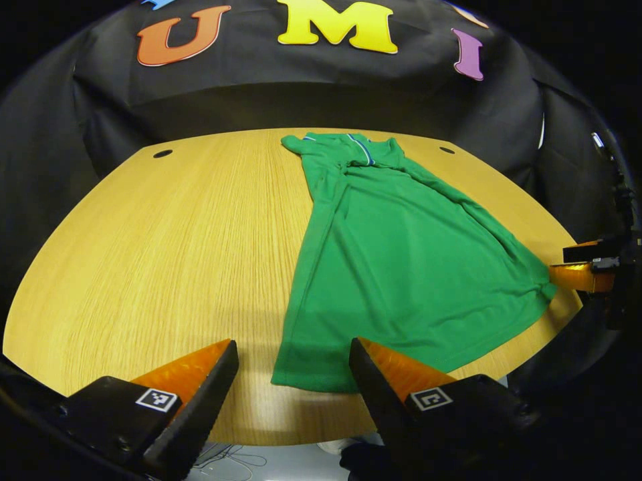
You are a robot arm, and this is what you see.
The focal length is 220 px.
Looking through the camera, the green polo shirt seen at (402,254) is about 218 millimeters away.
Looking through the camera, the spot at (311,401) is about 110 millimeters away.
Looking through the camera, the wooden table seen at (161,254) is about 185 millimeters away.
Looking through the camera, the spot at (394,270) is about 203 millimeters away.
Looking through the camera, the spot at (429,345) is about 148 millimeters away.
